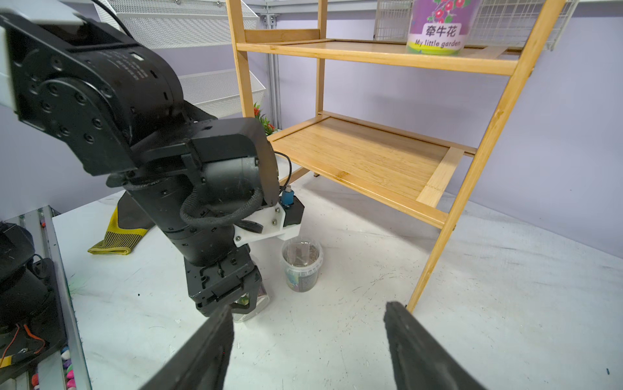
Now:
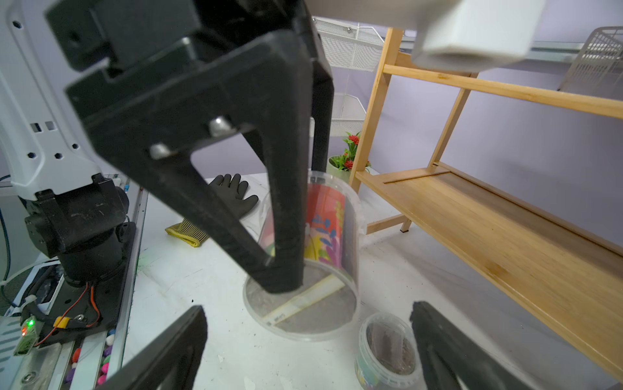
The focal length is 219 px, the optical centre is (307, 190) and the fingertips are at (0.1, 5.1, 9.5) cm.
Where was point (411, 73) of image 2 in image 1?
[254, 48]
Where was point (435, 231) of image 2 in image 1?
[308, 164]
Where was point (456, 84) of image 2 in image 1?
[281, 52]
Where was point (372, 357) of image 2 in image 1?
[289, 266]
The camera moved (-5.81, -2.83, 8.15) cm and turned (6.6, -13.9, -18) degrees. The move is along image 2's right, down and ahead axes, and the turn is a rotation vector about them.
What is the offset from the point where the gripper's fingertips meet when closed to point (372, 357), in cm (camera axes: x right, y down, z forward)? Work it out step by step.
In image 1: (289, 266)
Lens distortion: small
With the camera's turn undone = (289, 266) rotated by (-6.6, 13.9, 18) degrees = (314, 293)
Shift in y = 293 - 357 = -64 px
Pixels from centre = 293 - 190 = 103 px
Depth = (focal length * move down - pixels from centre * move ahead) / shift = (219 * (-2.83) - 103 * 8.15) / (-64) = (-619.77 - 839.45) / (-64) = -1459.22 / (-64) = 22.8 cm
Right of the camera ≈ 6.7 cm
Down from the camera ≈ 16.3 cm
From the fingertips = (right, down, depth) - fingertips = (6.7, 16.3, 22.8) - (0.1, 5.1, 9.5) = (6.6, 11.2, 13.3) cm
If I closed now, would that point be between the fingertips? no
